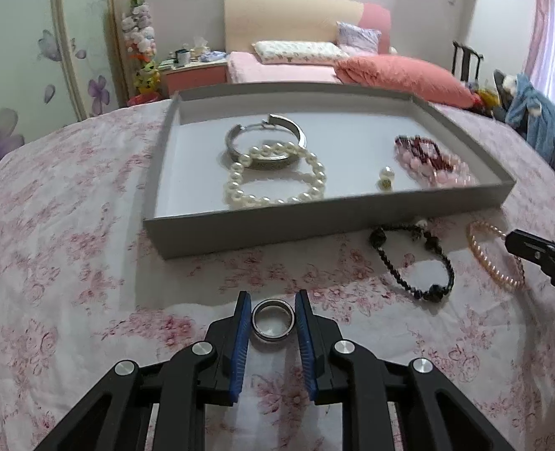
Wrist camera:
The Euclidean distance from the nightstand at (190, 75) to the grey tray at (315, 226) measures 1.897m.
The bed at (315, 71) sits 1.437m from the camera.
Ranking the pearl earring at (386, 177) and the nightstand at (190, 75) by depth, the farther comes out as the nightstand.
